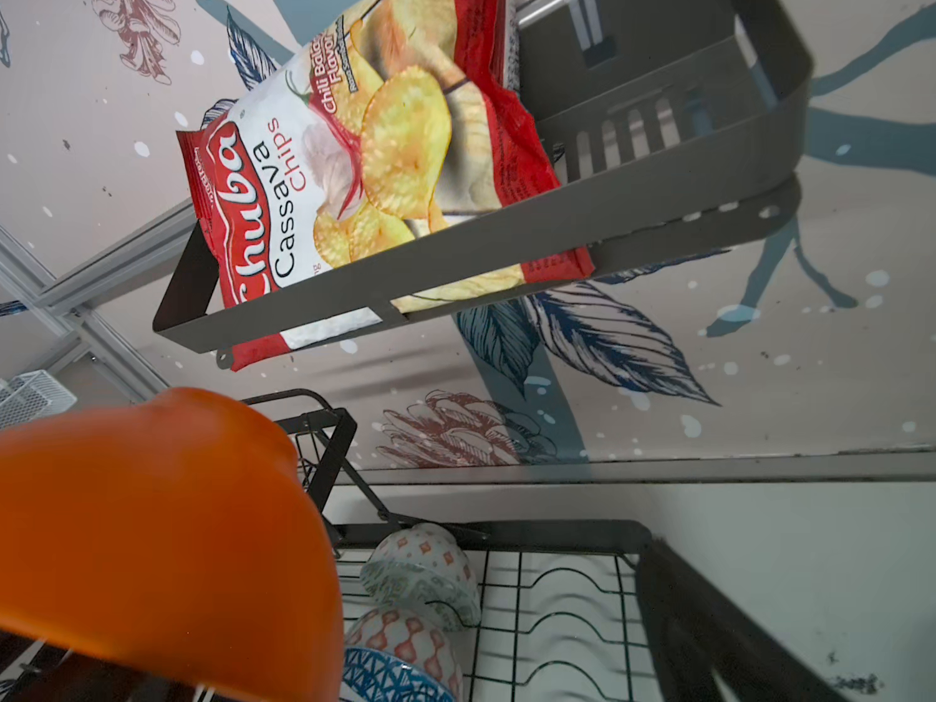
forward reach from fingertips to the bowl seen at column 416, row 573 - 173 mm
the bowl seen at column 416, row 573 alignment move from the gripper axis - 8 mm left / 260 mm down
